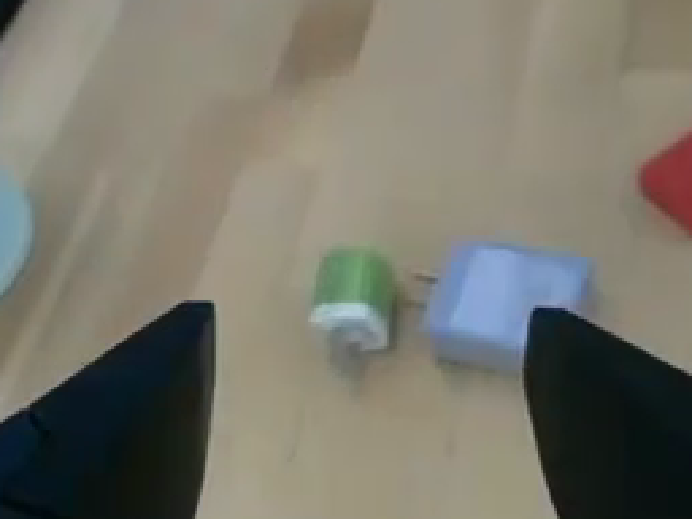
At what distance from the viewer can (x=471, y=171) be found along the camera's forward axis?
16.36 inches

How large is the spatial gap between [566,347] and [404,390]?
27.5 cm

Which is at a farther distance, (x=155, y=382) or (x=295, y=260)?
(x=295, y=260)

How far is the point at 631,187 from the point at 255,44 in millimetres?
241

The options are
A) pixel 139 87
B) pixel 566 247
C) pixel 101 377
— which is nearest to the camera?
pixel 101 377

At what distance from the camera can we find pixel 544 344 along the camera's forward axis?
3.99 inches

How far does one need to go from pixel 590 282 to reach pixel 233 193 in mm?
191

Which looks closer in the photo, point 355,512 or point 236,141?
point 355,512

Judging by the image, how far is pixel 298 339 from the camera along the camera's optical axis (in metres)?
0.394

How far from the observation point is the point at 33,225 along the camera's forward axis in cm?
48.6

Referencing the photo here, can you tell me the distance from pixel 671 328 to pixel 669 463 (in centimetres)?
28.7

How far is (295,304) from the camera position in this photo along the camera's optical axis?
0.405 metres

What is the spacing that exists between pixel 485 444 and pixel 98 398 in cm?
28.1

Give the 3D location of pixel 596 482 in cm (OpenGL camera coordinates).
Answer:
(2.4, -2.2, -9.0)

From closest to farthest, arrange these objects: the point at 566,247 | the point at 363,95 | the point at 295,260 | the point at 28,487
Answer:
the point at 28,487 → the point at 566,247 → the point at 295,260 → the point at 363,95

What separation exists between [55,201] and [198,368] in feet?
1.413

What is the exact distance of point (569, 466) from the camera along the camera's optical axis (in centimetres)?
9.5

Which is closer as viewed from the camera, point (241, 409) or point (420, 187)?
point (241, 409)

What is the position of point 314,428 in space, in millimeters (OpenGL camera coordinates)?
(-14, -69, -368)

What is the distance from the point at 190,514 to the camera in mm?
95

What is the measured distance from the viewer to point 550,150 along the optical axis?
16.10 inches

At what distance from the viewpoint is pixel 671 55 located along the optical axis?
41.8 centimetres

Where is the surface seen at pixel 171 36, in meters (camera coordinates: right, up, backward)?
(-0.112, 0.143, -0.546)
